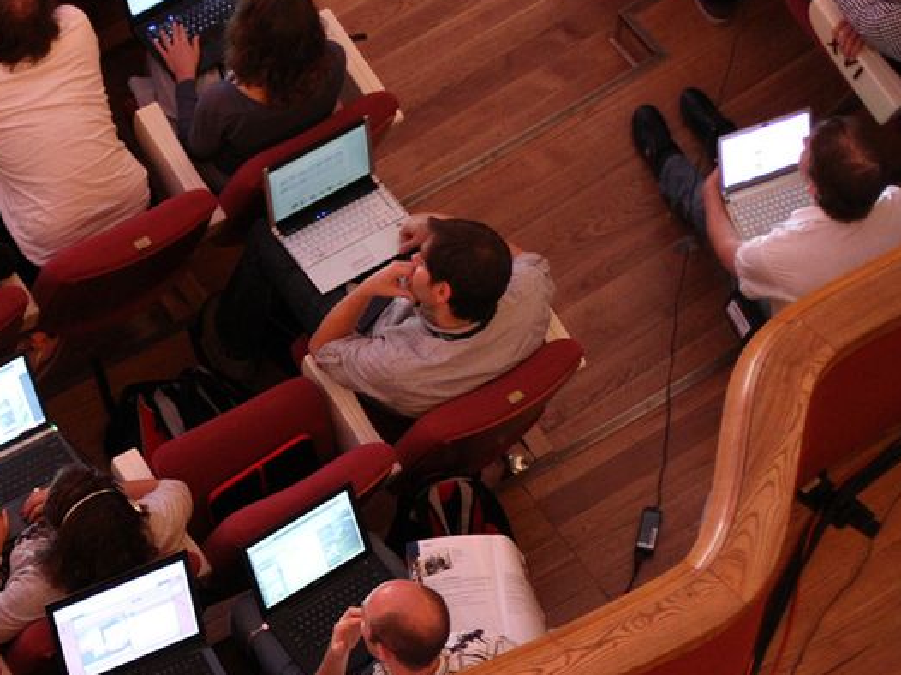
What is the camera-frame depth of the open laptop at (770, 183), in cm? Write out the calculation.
Opposite edges: (764, 121), (764, 234)
Actual size across the line of sight ≈ 27.8 cm
Apparent size = 234 - 121 = 113 px
Focal length ≈ 4010 px
Distance = focal length * actual size / apparent size = 4010 * 27.8 / 113 = 986.5 cm
